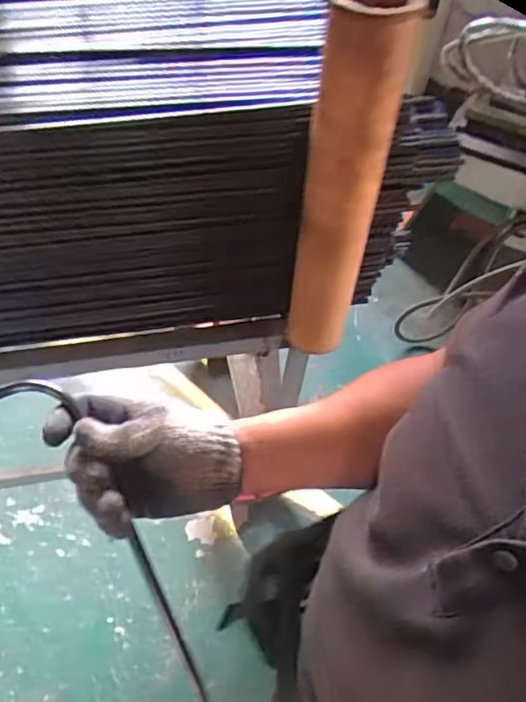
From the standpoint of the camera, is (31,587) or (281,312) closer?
(281,312)

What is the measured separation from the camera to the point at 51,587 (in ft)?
4.74

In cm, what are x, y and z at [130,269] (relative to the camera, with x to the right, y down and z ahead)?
(-19.0, -11.7, 83.6)

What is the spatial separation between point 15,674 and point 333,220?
4.100 feet

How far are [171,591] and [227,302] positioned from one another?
82.1 centimetres

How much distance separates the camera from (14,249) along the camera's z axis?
764mm

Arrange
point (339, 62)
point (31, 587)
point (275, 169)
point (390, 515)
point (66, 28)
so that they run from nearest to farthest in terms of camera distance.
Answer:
point (390, 515) < point (339, 62) < point (275, 169) < point (66, 28) < point (31, 587)

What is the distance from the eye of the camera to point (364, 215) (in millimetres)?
751

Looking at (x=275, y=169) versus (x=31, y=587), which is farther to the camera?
(x=31, y=587)

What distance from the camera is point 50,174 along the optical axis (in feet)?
2.26

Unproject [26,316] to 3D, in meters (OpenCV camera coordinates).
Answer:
(-0.353, -0.051, 0.868)

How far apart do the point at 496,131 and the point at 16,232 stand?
1615mm

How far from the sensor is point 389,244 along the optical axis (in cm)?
94.2

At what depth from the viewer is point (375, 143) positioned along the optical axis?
25.95 inches

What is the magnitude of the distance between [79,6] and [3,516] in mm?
1238

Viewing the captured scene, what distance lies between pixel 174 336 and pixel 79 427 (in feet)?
1.76

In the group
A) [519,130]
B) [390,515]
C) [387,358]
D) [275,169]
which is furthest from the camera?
[387,358]

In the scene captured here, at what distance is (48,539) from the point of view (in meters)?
1.51

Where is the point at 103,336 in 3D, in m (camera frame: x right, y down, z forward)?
(-0.257, -0.023, 0.942)

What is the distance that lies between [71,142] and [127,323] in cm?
33.4

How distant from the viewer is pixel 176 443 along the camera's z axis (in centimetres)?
45.7

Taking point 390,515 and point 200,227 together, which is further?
point 200,227

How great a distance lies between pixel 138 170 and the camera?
0.71m
